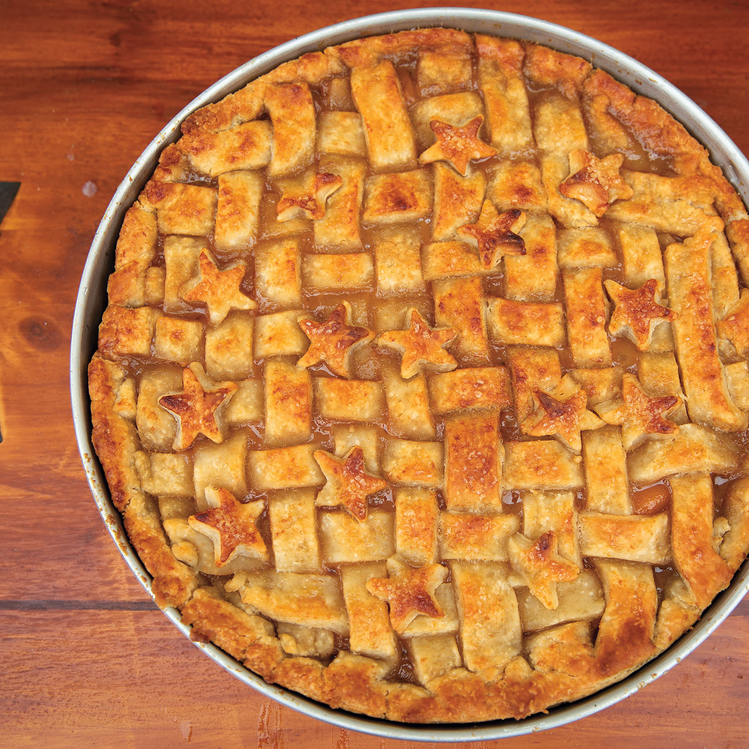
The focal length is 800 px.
distance camera to the baked pie (millimetres): 330
distance camera to the star-shaped pastry cutout at [639, 411] (millimetres): 324
distance camera to the surface at [444, 534] (millimetres): 326
